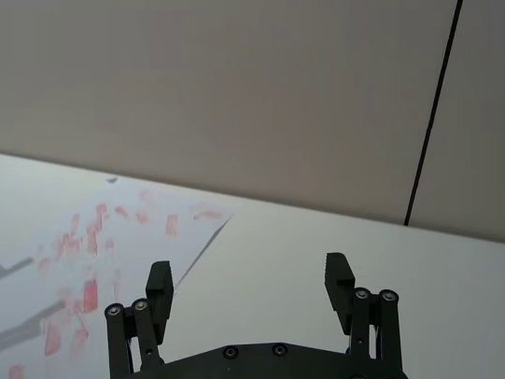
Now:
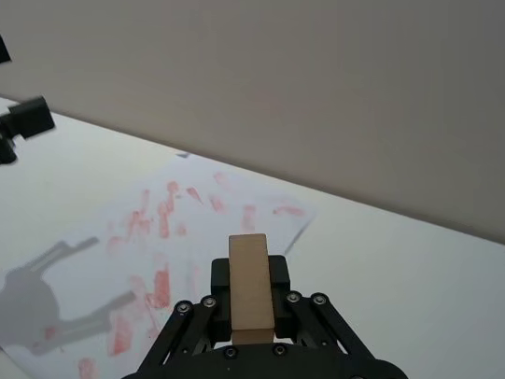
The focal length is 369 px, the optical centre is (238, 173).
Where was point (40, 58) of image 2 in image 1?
out of view
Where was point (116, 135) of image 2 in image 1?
[48, 169]
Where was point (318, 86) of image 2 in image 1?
[217, 103]
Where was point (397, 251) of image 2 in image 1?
[300, 237]
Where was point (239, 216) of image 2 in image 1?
[163, 225]
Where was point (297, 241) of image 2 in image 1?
[213, 240]
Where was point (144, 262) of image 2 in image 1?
[73, 275]
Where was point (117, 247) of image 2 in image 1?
[48, 266]
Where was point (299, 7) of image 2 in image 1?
[188, 40]
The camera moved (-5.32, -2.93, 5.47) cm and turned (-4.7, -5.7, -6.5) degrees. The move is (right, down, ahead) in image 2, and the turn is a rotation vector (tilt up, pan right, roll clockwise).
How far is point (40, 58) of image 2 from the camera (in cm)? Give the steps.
Match in image 1: out of view, so can't triangulate
Estimated depth ≈ 55.5 cm
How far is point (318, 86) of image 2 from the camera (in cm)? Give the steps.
Match in image 1: (217, 103)
Lens distortion: small
Corrected for the turn = (217, 103) rotated by (4.7, 5.7, 6.5) degrees = (264, 71)
Disparity in x = 264 − 318 = -54 px
Pixels from centre = 264 − 238 = 26 px
Depth = (focal length × move right − pixels from centre × move ahead) ÷ disparity = (369 × (-5.32) − 26 × 5.47) ÷ (-54) = (-1963.08 − 142.22) ÷ (-54) = -2105.3 ÷ (-54) = 39.0 cm
